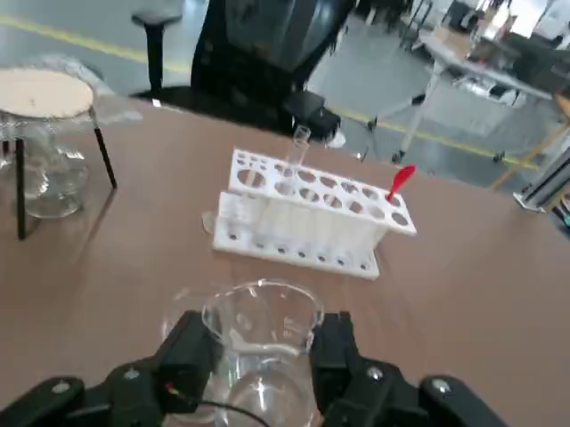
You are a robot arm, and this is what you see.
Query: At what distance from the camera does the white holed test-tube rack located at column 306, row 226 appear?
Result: The white holed test-tube rack located at column 306, row 226 sits about 0.426 m away.
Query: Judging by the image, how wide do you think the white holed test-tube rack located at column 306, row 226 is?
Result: roughly 0.119 m
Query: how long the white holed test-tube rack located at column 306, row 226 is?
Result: Approximately 0.218 m.
